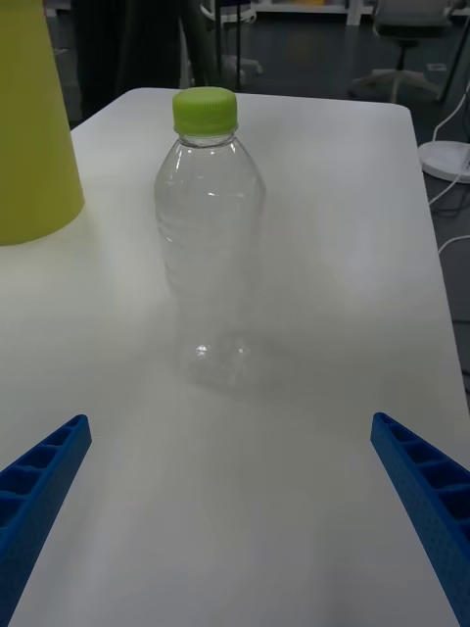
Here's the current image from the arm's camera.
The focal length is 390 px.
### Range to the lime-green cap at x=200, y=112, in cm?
17.6 centimeters.

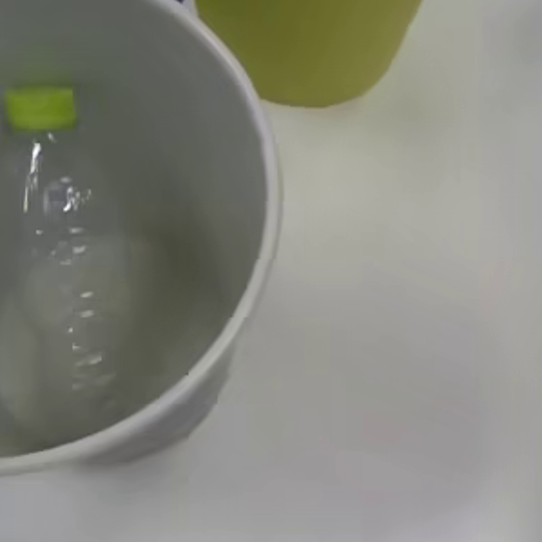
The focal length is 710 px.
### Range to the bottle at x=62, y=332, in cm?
46.4 centimeters.

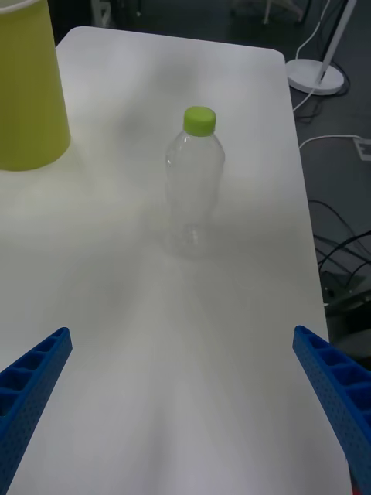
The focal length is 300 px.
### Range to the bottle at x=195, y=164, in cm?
31.2 centimeters.

